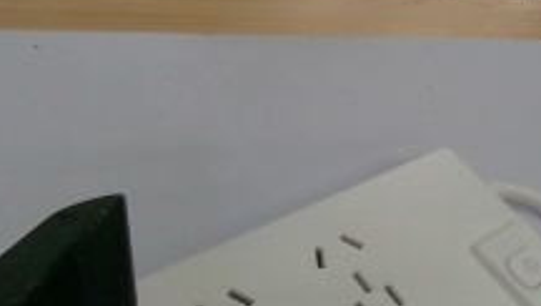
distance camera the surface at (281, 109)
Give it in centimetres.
Close to 26.3 cm.
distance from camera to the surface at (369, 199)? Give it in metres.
0.198 m or so.
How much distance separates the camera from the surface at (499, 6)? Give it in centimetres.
I'd estimate 42.4 cm.
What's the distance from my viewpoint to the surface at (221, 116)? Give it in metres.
Close to 0.253 m.
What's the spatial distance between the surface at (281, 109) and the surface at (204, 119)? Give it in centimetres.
I'd say 3.8 cm.
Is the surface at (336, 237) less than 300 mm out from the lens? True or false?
true
